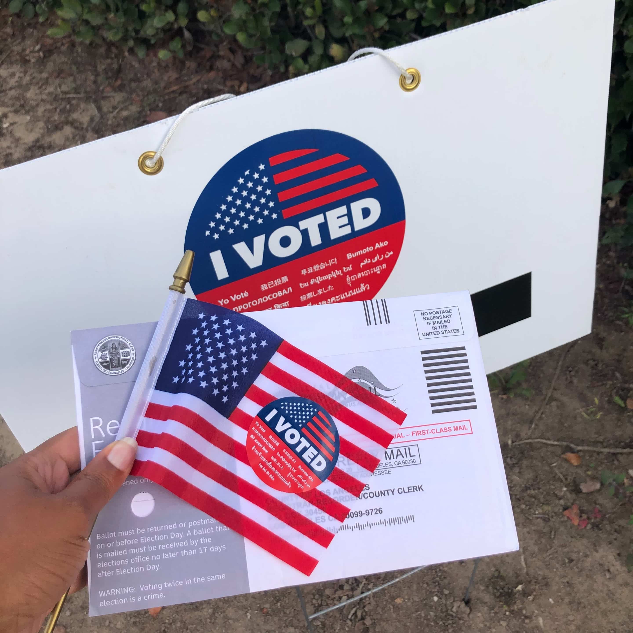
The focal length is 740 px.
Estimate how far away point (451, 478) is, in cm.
43.6
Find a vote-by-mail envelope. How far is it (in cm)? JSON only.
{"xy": [385, 510], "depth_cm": 43.1}
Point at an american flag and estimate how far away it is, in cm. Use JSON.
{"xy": [231, 419], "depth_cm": 43.4}
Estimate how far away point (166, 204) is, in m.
0.508
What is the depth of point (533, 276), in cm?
61.3
